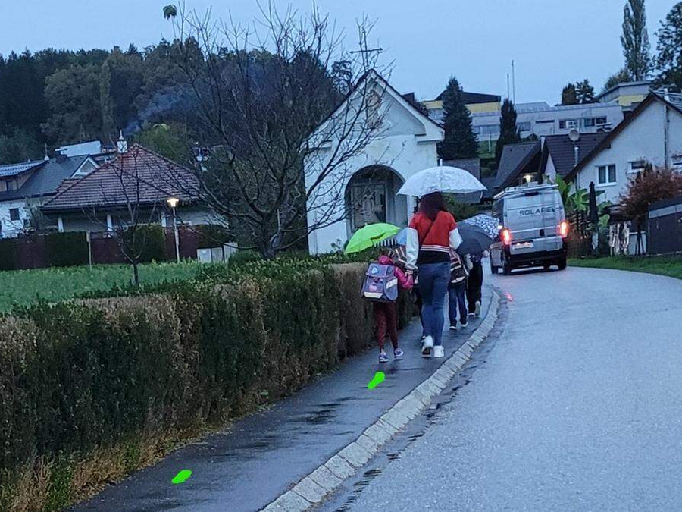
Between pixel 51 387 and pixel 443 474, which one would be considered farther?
pixel 443 474

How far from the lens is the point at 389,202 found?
3457 centimetres

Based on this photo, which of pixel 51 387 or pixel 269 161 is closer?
pixel 51 387

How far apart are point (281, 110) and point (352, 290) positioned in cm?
411

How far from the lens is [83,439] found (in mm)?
6587

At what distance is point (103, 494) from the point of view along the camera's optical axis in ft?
22.0

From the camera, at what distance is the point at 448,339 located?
14.6m

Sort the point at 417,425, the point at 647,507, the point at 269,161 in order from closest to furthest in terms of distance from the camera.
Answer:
the point at 647,507, the point at 417,425, the point at 269,161

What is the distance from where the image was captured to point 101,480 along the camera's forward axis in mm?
6867

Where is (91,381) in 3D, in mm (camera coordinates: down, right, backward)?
(832, -1651, -6613)

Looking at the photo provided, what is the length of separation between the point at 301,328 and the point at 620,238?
35098mm

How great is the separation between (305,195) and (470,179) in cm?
359

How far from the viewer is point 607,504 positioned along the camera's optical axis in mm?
6224

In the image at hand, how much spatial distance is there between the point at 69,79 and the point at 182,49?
53.7 meters

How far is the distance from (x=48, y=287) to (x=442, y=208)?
18.5m

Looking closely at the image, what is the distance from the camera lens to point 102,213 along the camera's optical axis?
56.5 meters

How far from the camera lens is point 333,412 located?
9.46 metres

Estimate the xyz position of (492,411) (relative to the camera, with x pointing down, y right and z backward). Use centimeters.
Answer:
(149, 145, -954)

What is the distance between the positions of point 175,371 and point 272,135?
8.48 meters

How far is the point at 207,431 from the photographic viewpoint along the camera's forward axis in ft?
28.2

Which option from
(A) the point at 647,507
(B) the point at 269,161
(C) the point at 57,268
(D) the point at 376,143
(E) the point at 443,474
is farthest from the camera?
(C) the point at 57,268

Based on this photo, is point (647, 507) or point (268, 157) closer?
point (647, 507)

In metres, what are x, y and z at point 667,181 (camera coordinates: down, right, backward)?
(-3.01, 13.25, -40.08)
